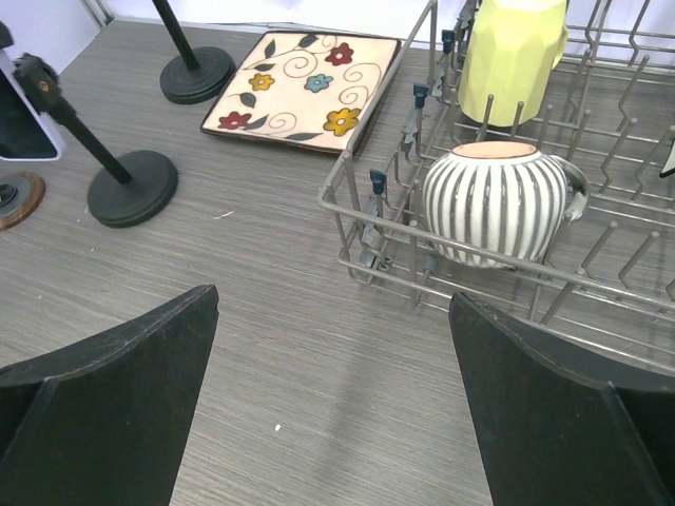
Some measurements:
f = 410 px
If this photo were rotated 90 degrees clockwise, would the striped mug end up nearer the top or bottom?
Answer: Bottom
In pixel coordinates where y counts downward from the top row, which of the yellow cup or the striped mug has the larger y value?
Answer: The striped mug
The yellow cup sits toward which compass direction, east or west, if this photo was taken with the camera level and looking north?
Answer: East
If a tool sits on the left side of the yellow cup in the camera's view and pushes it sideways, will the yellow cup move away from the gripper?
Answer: Yes
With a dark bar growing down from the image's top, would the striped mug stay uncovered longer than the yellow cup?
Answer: Yes
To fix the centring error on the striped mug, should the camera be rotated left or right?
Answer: Right
